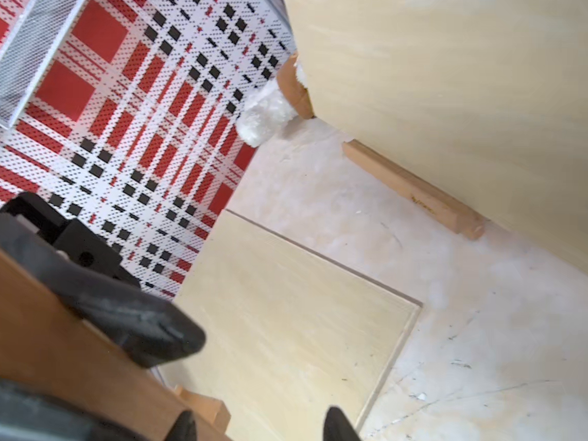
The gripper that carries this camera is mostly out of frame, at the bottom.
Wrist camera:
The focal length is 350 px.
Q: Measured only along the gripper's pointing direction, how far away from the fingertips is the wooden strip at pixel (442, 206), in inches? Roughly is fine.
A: About 9 inches, forward only.
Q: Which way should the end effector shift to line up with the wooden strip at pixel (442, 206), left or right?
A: The wooden strip at pixel (442, 206)? right.
